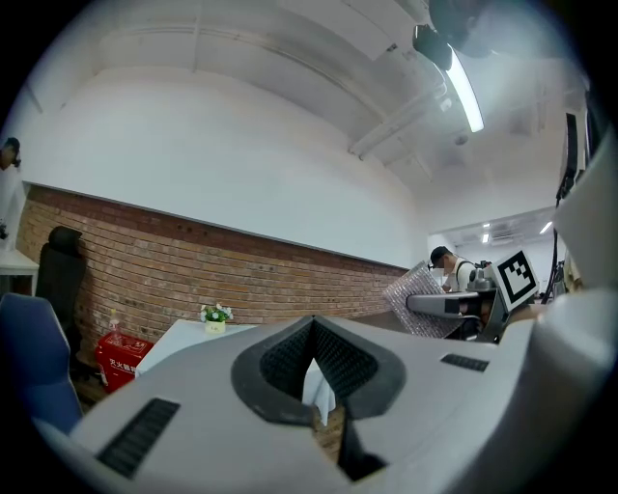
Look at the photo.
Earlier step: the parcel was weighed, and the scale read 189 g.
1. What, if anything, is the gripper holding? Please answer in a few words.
Nothing; it appears empty.
2. Checking: how far is point (201, 218) from my camera right now?
The camera is separated from point (201, 218) by 78 cm.
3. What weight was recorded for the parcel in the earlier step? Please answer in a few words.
189 g
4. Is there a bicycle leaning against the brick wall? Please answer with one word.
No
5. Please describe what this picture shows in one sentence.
A wide-angle view past a gripper shows an indoor room with a brick and white wall, chairs, a red box, a small potted plant on a white table, and a person wearing a cap near another device bearing a black-and-white square marker.
